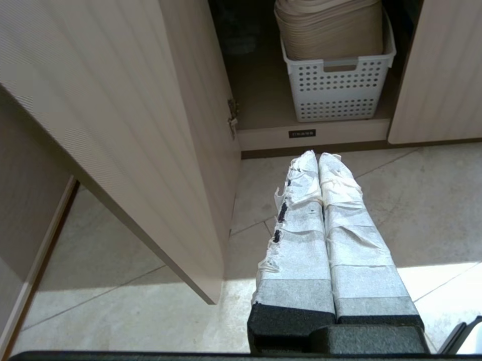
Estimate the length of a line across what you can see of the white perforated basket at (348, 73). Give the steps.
Real span ≈ 24.3 cm
Endpoints: (291, 86), (392, 64)
Span in pixels = √((392 - 291)² + (86 - 64)²) = 103 px
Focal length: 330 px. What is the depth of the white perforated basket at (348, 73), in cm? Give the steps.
Distance from the camera = focal length × real span / span in pixels = 330 × 24.3 / 103 = 77.9 cm
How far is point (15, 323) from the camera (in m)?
0.702
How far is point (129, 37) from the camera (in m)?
0.366
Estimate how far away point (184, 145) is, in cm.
51.5
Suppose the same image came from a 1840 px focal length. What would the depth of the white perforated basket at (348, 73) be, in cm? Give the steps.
Distance from the camera = focal length × real span / span in pixels = 1840 × 24.3 / 103 = 434.1 cm
